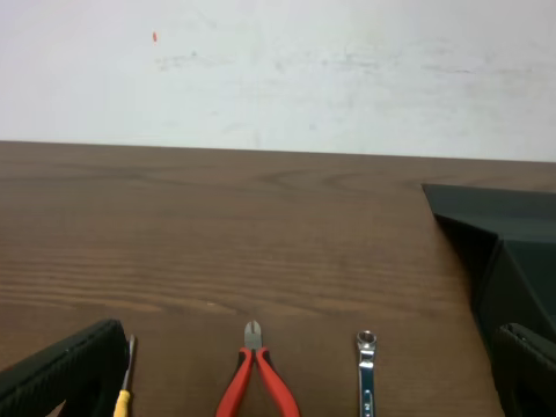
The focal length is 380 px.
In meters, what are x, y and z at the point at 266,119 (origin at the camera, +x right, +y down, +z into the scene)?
(-0.016, -0.136, 0.581)

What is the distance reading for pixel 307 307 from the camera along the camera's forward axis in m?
0.327

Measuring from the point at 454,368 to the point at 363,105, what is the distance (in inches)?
15.69

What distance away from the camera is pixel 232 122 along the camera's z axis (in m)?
0.588

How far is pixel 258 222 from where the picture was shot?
439mm

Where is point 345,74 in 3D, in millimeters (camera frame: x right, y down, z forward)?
(98, -193, 536)

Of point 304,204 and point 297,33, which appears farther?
point 297,33

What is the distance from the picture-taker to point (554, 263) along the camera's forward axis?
28.2 centimetres

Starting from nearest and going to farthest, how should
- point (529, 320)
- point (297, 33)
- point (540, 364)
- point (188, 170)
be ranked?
point (540, 364)
point (529, 320)
point (297, 33)
point (188, 170)

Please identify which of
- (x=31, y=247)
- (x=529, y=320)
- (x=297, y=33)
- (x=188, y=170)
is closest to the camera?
(x=529, y=320)

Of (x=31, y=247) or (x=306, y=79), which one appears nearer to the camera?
(x=31, y=247)

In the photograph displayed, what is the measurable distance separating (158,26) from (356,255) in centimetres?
40.9

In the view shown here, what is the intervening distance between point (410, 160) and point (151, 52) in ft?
1.370

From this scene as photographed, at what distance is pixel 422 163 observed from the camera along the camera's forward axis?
1.885ft

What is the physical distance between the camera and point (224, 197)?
48.8cm

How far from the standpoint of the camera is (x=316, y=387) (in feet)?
0.863

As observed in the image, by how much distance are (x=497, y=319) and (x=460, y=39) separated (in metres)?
0.399

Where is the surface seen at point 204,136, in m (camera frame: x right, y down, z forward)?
(-0.114, -0.114, 0.604)

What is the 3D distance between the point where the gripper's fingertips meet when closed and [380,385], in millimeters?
203

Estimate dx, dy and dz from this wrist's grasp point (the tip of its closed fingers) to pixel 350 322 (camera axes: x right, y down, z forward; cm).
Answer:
(5.3, 6.2, 21.7)

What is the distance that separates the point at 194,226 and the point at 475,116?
1.463 ft

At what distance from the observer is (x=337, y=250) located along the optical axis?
395 millimetres

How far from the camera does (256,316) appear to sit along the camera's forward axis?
319mm

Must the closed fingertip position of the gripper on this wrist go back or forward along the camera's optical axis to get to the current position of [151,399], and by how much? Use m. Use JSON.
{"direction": "forward", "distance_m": 0.165}

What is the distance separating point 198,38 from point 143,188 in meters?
0.219

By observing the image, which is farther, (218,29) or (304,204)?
(218,29)

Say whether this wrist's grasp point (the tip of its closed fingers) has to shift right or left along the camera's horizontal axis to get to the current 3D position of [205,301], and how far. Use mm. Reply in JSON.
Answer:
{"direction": "left", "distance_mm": 70}
